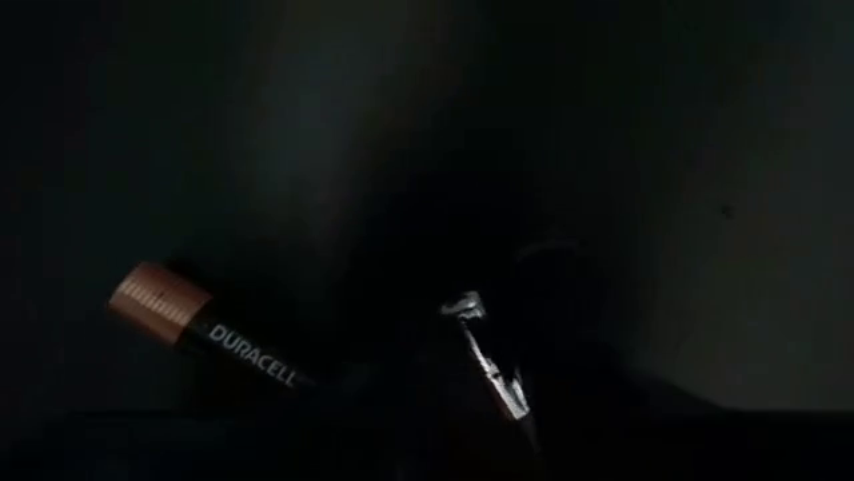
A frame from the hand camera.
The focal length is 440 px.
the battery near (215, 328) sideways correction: 6 centimetres left
